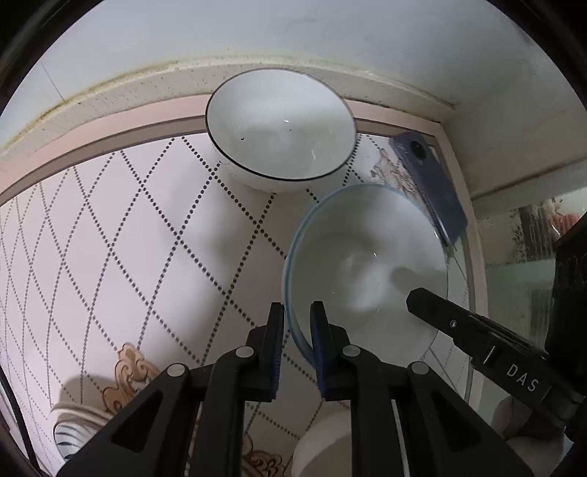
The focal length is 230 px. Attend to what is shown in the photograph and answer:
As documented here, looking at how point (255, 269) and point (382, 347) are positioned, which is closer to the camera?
point (382, 347)

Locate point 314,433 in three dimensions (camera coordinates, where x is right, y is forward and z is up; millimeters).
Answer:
(20, 168, -181)

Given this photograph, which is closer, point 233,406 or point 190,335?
point 233,406

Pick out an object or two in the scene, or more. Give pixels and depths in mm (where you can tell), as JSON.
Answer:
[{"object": "striped dish", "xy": [70, 433]}, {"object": "white dish", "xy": [323, 448]}, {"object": "blue phone", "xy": [429, 186], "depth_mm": 241}, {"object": "patterned tabletop", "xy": [110, 238], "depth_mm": 144}]

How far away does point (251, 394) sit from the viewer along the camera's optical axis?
6.3 cm

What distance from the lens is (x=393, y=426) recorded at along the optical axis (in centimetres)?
4.1

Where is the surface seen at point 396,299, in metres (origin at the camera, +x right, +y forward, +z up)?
(0.074, 0.150, -0.036)

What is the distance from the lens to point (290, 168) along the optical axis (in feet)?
0.642

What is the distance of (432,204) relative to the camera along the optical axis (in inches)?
9.42

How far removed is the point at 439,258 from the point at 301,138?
165 mm

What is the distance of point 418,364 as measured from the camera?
6.4cm

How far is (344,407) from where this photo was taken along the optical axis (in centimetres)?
18.0

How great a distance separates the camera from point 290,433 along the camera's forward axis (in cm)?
16.2

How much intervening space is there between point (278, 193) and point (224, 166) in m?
0.054

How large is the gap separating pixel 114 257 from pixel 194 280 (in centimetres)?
7.8

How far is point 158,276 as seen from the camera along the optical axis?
153 millimetres

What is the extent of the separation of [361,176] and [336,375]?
198 mm
